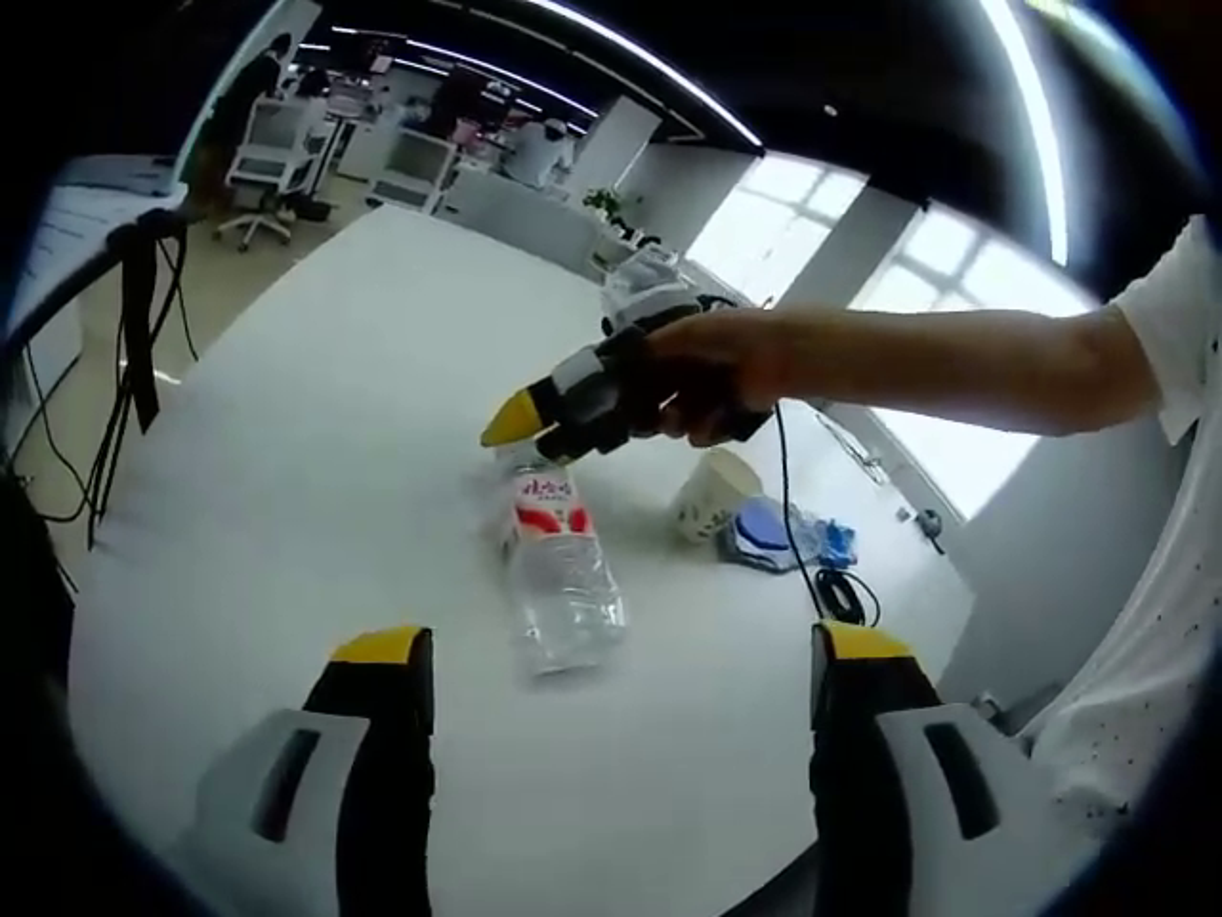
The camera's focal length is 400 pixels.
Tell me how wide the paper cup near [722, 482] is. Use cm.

Best guess: 5.5 cm.

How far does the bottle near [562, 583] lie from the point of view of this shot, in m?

The depth is 0.216 m.

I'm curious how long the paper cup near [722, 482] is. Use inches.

Roughly 3.6 in.

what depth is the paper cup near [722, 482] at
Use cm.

Close to 34.2 cm.

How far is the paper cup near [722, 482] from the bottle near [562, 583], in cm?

My estimate is 18.1 cm.

